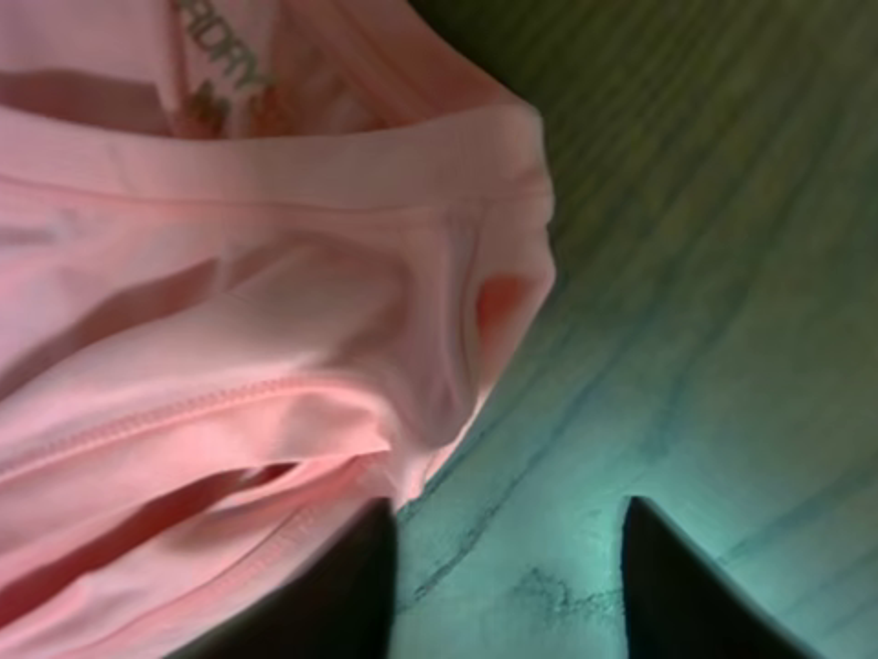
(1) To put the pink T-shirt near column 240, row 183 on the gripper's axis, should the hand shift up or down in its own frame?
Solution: Up.
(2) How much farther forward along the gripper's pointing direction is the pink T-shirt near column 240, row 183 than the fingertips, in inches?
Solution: 2.3 inches.
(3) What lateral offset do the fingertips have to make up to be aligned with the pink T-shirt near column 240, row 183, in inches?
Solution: Left by 2.3 inches.
